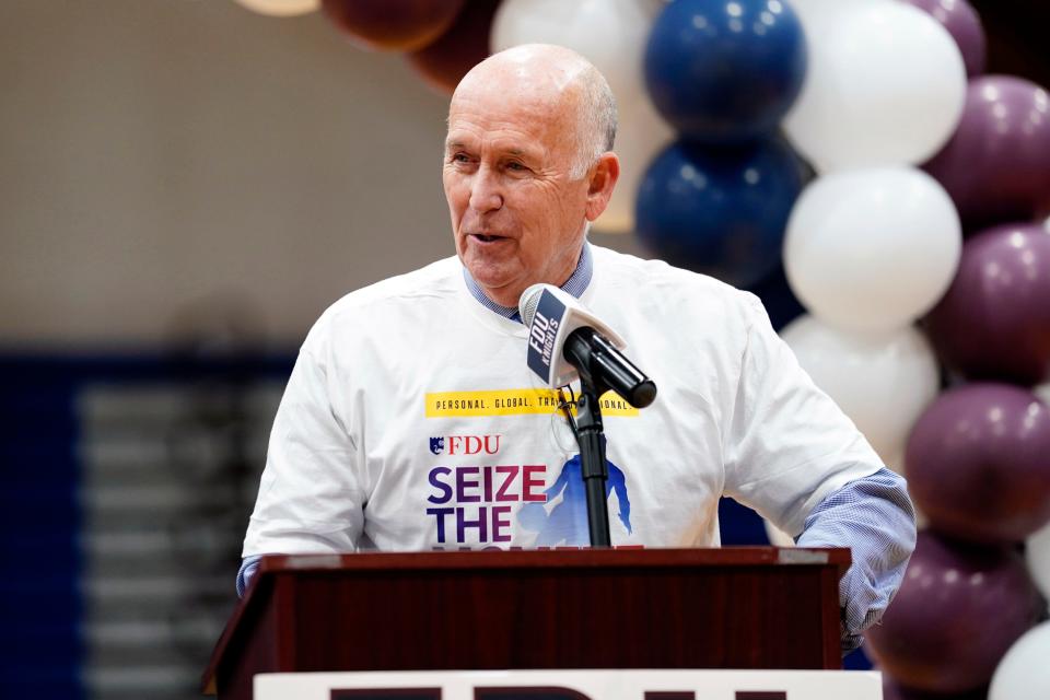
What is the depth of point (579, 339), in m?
3.428
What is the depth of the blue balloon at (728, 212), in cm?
658.6
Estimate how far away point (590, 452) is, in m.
3.340
